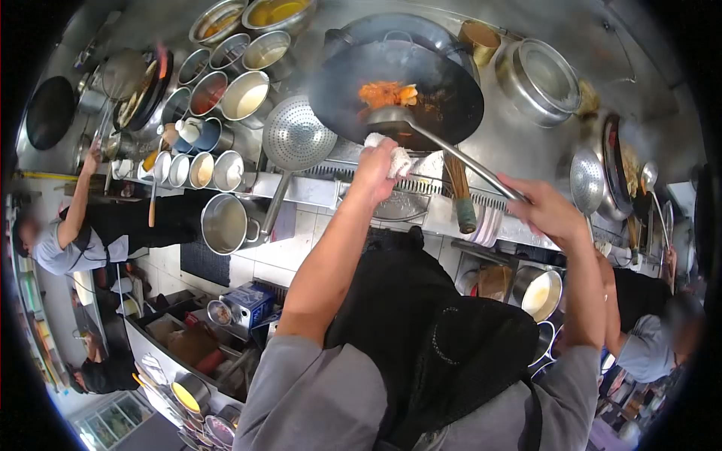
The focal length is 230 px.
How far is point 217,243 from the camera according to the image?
93.4 cm

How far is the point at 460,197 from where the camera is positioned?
1.953ft

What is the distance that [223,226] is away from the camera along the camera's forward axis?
3.187 feet

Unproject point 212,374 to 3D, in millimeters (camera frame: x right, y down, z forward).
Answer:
(-684, 694, 733)

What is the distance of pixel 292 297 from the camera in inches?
12.71

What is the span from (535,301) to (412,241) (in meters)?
0.875

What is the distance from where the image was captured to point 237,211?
1.011m

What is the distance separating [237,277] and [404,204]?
1.458 meters

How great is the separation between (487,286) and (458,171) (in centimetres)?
61.3

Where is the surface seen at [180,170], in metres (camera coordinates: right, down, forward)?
(-0.651, -0.192, 0.635)

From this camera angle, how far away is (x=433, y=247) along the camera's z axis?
140.9 centimetres

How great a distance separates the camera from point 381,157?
1.169 ft

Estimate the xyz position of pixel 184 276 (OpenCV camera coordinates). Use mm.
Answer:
(-1621, 481, 1636)

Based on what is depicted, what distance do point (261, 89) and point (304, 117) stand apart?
18.4 centimetres

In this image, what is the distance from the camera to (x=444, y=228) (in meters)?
0.612

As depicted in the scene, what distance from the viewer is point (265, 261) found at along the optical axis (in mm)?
1539
